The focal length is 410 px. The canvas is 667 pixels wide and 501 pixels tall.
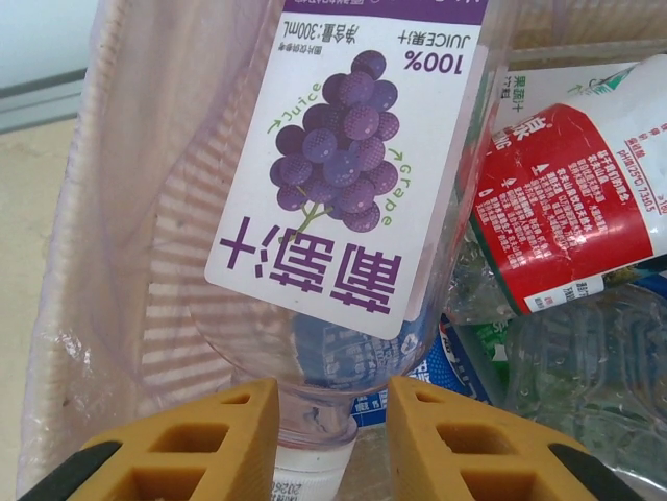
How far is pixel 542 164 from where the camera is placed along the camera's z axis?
0.116 metres

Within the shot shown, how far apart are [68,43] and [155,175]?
0.530 m

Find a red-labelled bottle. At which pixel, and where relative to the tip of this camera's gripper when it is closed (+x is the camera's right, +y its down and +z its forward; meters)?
(568, 189), offset (0.065, -0.050, 0.019)

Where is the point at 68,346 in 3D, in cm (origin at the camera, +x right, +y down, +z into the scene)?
(-4.9, 1.8, 7.6)

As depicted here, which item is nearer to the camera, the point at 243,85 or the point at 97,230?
the point at 97,230

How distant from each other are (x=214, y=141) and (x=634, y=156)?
0.112 m

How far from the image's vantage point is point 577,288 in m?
0.120

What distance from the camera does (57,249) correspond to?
0.077 metres

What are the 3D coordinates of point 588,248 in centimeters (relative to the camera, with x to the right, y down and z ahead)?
(7.1, 0.0, 11.2)

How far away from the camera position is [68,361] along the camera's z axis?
0.248 ft

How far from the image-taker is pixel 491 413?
0.073m

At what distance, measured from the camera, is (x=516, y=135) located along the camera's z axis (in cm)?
12.3

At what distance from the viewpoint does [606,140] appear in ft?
0.359

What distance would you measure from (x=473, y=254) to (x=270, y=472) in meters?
0.083

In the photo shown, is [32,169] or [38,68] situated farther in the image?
[38,68]

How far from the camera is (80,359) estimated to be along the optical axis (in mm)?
78

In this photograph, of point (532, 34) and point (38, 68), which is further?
point (38, 68)

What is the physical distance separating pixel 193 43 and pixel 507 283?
108mm
